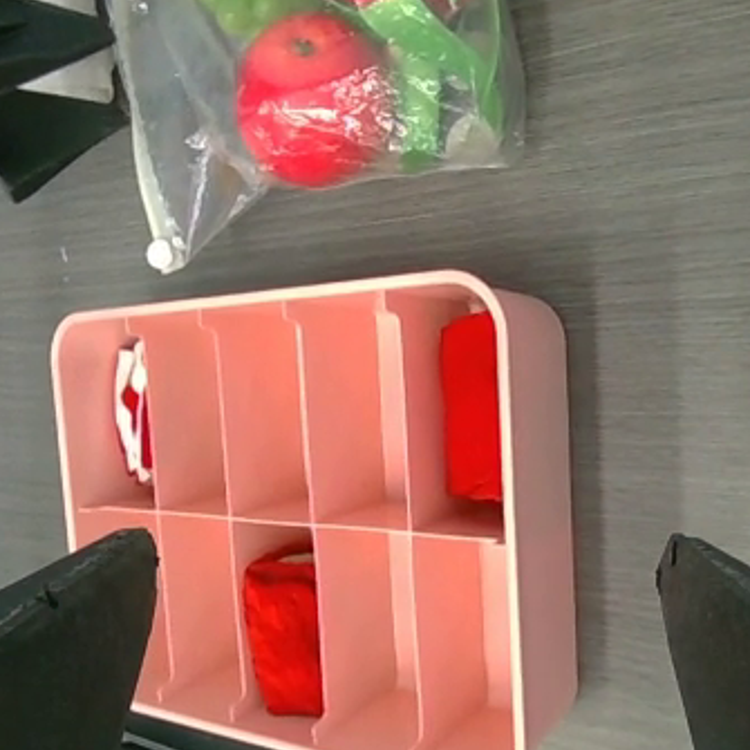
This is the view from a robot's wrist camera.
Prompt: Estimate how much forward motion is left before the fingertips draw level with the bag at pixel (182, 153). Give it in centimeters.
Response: 33.8 centimeters

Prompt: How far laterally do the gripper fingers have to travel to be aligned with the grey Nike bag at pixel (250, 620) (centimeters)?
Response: Not in the image

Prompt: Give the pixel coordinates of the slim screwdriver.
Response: Not found

